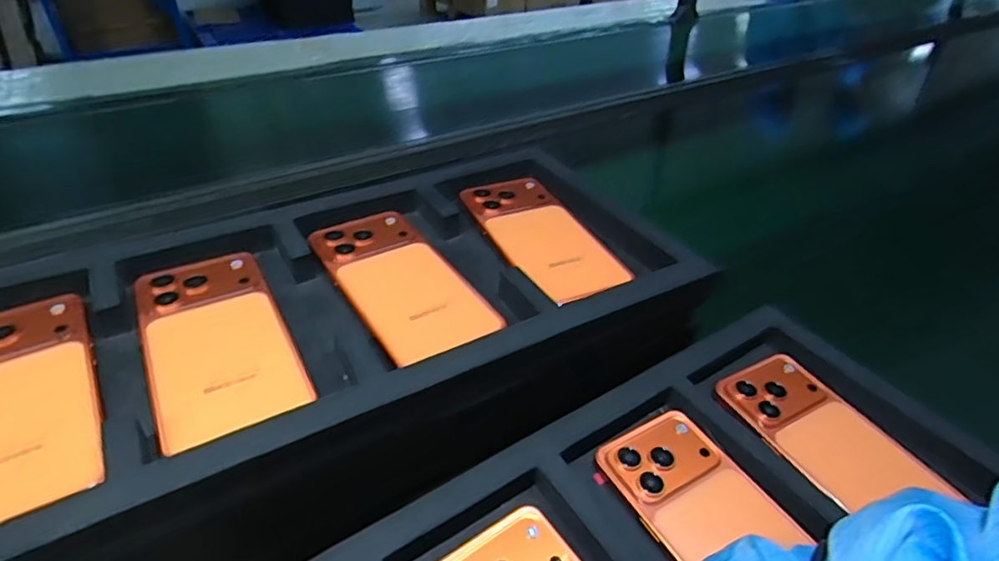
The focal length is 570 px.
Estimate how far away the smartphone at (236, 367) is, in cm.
34.0
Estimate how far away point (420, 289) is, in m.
0.388
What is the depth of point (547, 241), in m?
0.441
